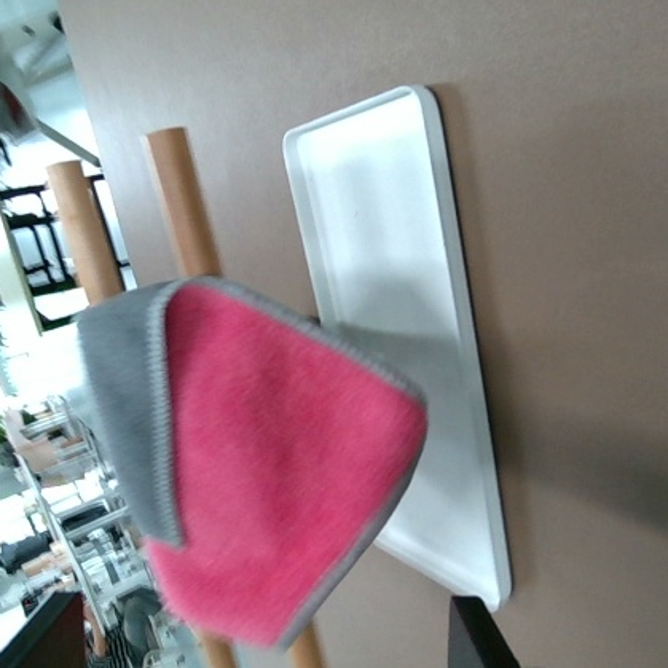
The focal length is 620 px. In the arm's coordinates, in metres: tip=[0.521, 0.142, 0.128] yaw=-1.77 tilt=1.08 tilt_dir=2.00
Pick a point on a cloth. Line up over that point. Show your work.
Cloth: pixel (263, 469)
Where the gripper would land: (587, 415)
Gap right in the picture: about -0.063 m
Gap up in the picture: about -0.021 m
Picture right, in the arm's axes = (cos(yaw), sin(yaw)) = (cos(-1.77), sin(-1.77)) = (-0.198, -0.980)
Picture up, in the arm's axes = (-sin(yaw), cos(yaw)) = (0.980, -0.198)
Move = gap right * picture right + gap up * picture up = -0.063 * (-0.198, -0.980) + (-0.021) * (0.980, -0.198) = (-0.008, 0.066) m
New position = tip + move = (0.521, 0.142) + (-0.008, 0.066) = (0.513, 0.208) m
Length of the move = sqrt((-0.008)^2 + 0.066^2) = 0.066 m
Lined up before moving (within 0.02 m)? 0.066 >= 0.02, so no
